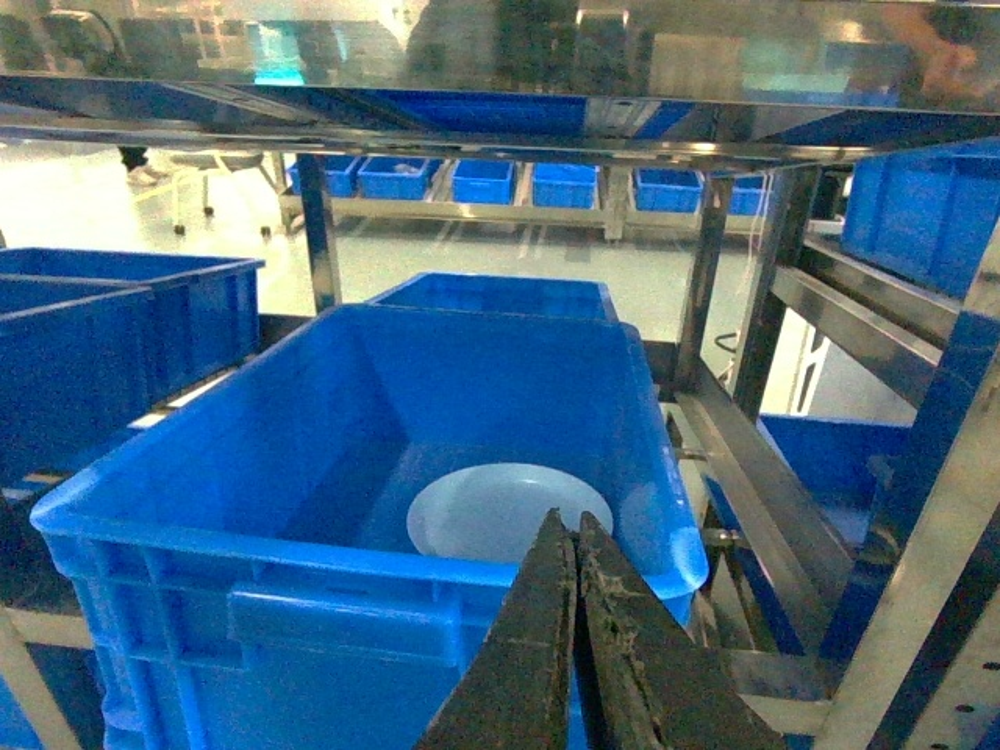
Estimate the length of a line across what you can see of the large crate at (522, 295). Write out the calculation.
Physical size ~ 33.6 cm
Edges: (393, 287), (612, 302)
Size in pixels = sqrt((612 - 393)**2 + (302 - 287)**2) = 220 px
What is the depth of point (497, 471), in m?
0.642
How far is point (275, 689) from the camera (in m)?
0.310
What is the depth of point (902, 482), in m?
0.357
